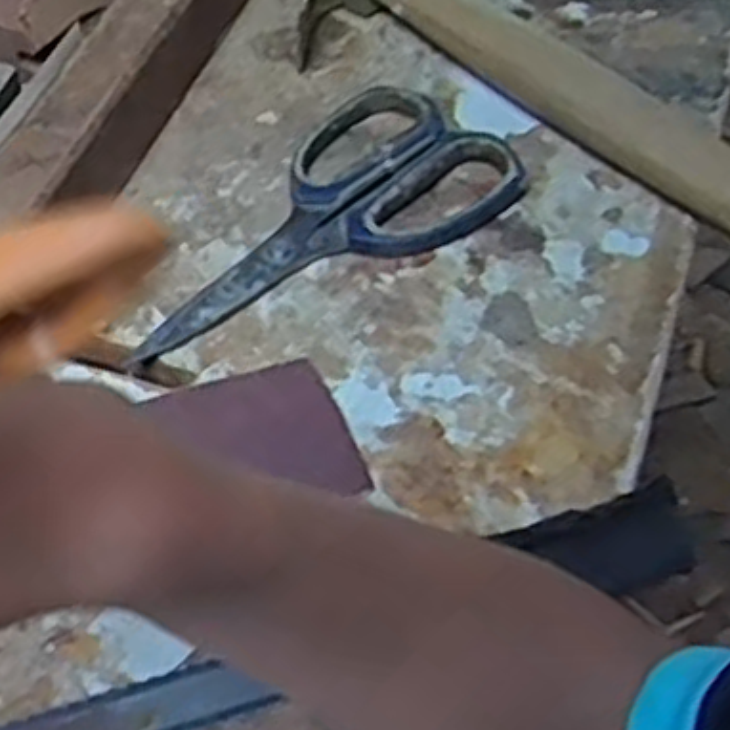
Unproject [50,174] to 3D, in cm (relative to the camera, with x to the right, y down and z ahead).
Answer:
(-12.5, -7.6, 45.7)

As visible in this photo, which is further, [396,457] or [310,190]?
[310,190]

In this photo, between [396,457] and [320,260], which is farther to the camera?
[320,260]

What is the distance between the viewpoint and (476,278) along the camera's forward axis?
0.490 m

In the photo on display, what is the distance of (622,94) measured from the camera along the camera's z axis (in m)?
0.531

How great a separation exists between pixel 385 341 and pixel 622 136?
0.468 ft

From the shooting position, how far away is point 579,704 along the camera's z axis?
0.299 metres

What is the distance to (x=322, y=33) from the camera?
1.945 feet

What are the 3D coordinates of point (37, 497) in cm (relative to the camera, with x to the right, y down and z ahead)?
(-4.7, 1.9, 16.7)

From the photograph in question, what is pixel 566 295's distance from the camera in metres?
0.486

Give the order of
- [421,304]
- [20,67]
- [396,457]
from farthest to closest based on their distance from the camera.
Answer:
[20,67], [421,304], [396,457]

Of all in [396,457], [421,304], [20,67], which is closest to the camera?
[396,457]

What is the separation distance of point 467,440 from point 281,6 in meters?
0.270

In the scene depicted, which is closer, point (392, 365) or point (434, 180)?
point (392, 365)

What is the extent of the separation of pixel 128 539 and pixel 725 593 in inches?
45.65

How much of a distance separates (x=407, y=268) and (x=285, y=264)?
0.165 feet

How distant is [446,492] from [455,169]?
0.163 metres

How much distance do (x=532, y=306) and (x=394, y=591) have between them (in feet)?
0.821

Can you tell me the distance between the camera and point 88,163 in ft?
1.532

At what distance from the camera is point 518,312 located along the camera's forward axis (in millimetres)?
479

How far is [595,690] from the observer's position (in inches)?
11.81

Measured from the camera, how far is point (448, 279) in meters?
0.489

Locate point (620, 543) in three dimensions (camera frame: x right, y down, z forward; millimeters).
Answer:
(82, 58, 408)
